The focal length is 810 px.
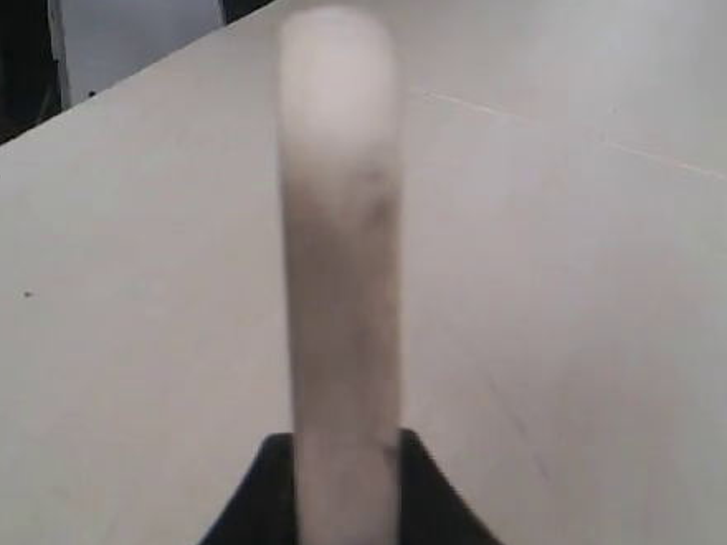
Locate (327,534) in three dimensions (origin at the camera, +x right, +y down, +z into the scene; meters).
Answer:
(-0.004, 0.028, 0.086)

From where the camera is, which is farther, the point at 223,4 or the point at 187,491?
the point at 223,4

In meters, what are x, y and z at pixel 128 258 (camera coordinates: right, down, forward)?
(-0.110, -0.007, 0.377)

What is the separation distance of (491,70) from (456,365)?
360 millimetres

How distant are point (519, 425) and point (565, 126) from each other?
309mm

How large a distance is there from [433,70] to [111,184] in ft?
0.97

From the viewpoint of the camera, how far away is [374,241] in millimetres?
77

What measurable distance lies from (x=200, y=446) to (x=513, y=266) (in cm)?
19.9

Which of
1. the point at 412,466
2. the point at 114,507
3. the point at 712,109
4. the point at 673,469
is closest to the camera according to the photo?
the point at 412,466

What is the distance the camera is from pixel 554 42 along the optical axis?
2.382ft

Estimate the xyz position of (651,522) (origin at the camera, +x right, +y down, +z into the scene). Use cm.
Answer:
(10.3, 9.0, 30.0)

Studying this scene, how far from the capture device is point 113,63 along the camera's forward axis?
4.026 feet

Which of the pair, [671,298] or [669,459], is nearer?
[669,459]

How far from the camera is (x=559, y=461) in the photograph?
1.041 ft

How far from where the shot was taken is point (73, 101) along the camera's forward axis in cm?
128.7

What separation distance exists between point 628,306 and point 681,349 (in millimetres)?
34

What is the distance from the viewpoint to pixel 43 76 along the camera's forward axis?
4.388ft

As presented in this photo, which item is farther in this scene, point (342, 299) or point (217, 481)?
point (217, 481)

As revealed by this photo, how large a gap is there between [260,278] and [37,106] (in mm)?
1169

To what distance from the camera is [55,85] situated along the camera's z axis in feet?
4.33

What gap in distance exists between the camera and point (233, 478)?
286 millimetres

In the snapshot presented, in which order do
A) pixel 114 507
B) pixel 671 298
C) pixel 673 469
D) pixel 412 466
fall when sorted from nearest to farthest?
pixel 412 466 → pixel 114 507 → pixel 673 469 → pixel 671 298

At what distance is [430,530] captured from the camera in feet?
0.29
